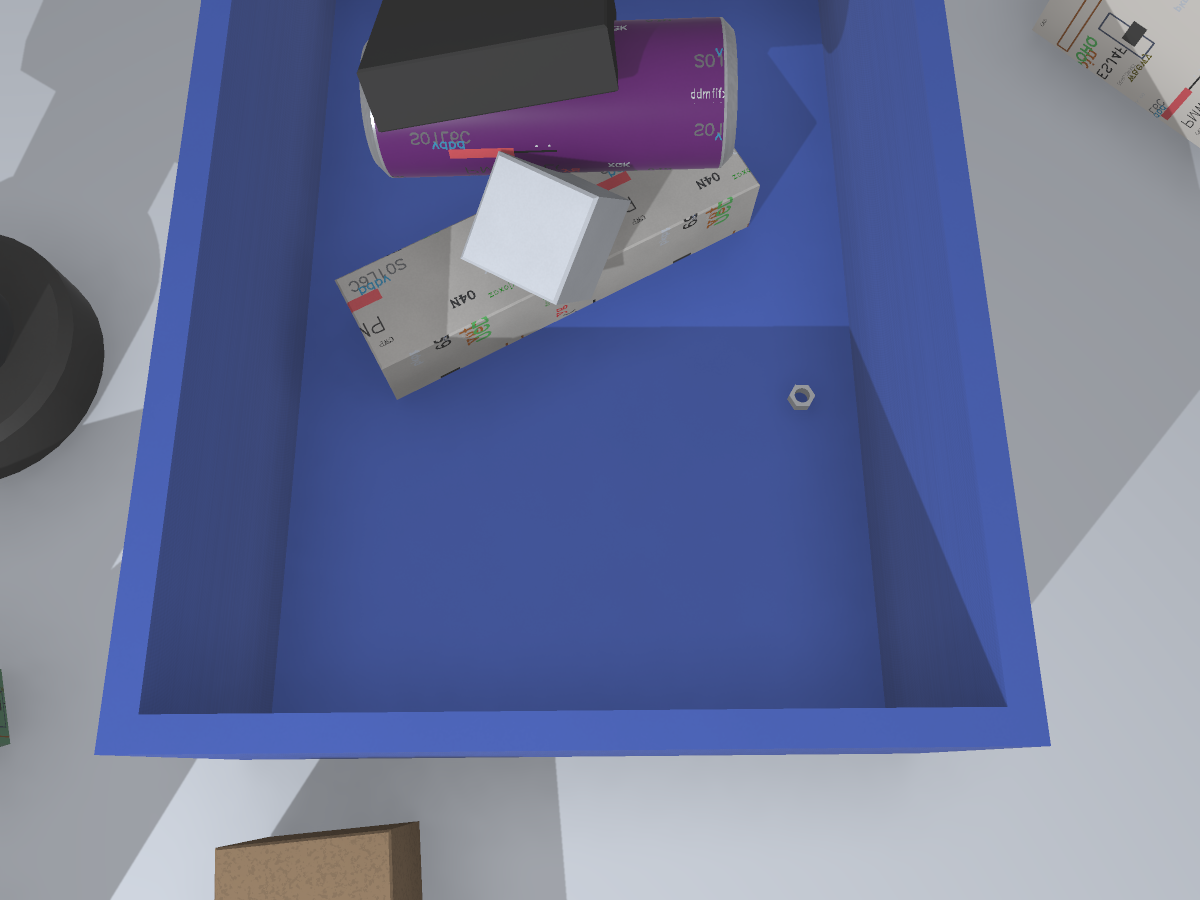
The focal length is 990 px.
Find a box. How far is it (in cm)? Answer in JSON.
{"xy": [484, 57], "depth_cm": 32.6}
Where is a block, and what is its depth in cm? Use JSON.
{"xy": [544, 230], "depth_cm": 35.7}
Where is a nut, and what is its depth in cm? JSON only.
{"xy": [803, 390], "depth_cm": 42.4}
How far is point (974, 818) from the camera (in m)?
0.38
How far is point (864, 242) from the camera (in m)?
0.41
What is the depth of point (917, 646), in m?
0.35
